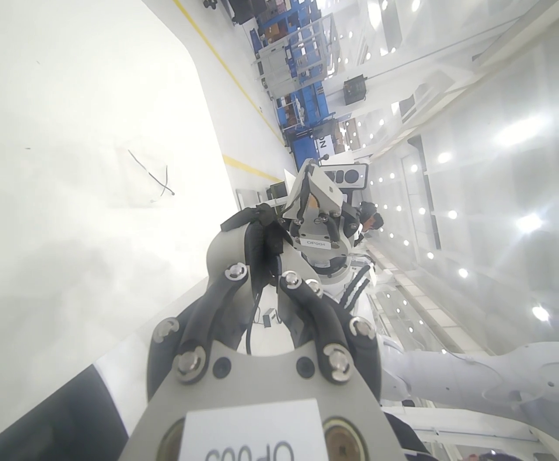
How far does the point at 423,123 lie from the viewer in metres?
5.049

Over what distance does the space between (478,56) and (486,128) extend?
1357mm

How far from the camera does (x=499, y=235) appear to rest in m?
3.648

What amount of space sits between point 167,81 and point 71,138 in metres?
0.292

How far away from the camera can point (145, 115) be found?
13.99 inches

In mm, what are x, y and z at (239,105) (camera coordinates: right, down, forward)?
(-441, -1855, 2932)

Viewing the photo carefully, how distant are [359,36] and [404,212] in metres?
4.831

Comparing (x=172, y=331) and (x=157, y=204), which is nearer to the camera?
(x=172, y=331)

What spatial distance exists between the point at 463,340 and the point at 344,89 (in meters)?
6.473

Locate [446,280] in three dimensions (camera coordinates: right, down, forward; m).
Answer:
(4.516, 1.318, 4.949)

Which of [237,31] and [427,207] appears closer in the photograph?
[237,31]

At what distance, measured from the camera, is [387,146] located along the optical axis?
5951mm

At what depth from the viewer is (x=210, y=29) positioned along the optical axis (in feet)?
8.154

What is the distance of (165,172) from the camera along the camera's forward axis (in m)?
0.374

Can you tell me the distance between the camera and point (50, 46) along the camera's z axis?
237 mm

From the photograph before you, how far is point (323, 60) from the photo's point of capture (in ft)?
14.633

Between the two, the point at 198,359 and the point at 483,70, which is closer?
the point at 198,359
